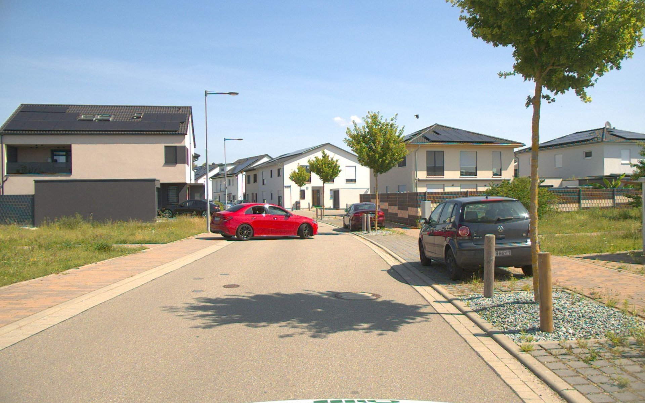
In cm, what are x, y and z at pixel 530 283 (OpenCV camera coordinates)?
(338, 135, 903)

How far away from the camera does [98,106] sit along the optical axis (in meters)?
46.5

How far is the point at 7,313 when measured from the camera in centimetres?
698

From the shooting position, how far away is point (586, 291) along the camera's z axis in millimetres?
8173

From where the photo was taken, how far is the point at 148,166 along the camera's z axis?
42499mm

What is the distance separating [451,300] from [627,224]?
12978 mm

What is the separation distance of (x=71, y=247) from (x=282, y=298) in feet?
33.9

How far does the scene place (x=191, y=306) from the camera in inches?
304

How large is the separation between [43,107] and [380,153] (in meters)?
33.2

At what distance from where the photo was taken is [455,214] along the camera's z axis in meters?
9.85

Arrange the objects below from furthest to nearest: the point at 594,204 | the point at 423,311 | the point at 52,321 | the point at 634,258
the point at 594,204
the point at 634,258
the point at 423,311
the point at 52,321

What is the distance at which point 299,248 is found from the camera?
17726mm

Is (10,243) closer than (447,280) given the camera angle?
No

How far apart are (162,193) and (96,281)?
115 feet

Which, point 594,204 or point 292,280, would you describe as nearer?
point 292,280

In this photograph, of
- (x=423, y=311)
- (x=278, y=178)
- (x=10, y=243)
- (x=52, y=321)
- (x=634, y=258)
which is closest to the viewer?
(x=52, y=321)

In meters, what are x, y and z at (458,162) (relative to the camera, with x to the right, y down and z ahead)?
(11.41, -3.00, 47.33)

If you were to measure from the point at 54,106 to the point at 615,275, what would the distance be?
46.6 metres

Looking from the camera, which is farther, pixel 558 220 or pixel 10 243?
pixel 558 220

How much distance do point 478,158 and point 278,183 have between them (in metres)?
32.5

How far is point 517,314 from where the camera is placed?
264 inches

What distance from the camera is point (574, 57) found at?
6477 mm

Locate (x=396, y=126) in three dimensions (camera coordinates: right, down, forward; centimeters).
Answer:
(332, -328, 2604)
